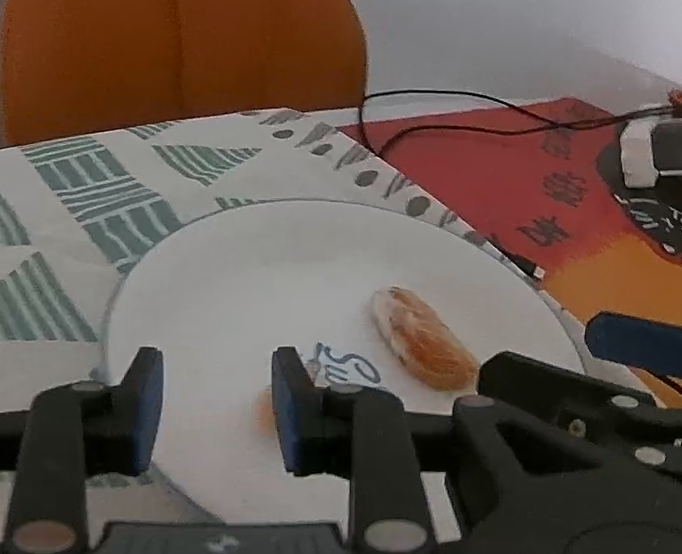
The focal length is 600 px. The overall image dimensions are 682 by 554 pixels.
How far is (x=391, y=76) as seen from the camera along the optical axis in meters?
1.077

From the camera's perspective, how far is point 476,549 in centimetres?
6.1

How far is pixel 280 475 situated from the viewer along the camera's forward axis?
0.721 ft

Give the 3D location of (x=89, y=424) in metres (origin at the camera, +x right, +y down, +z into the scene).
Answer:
(-0.041, 0.026, 0.092)

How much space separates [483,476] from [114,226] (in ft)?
0.940

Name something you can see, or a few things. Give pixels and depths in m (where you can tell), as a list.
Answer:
- small orange scrap [266,407]
- charger [663,154]: 0.530 m
- orange chair [179,21]: 0.659 m

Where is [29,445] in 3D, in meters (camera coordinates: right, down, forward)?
(-0.043, 0.025, 0.074)

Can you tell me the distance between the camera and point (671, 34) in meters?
0.661

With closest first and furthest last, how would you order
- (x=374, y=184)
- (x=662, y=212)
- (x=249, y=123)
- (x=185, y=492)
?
(x=185, y=492) < (x=374, y=184) < (x=249, y=123) < (x=662, y=212)

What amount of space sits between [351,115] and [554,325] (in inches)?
13.21

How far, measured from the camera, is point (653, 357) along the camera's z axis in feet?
0.665

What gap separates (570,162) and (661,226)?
0.119 meters

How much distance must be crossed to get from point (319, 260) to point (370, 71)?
891 mm

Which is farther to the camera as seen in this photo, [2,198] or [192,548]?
[2,198]

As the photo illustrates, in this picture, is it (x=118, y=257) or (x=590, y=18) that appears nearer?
(x=118, y=257)

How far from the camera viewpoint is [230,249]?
0.944 feet

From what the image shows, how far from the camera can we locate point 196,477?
0.182 metres

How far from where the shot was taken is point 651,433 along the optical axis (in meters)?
0.120
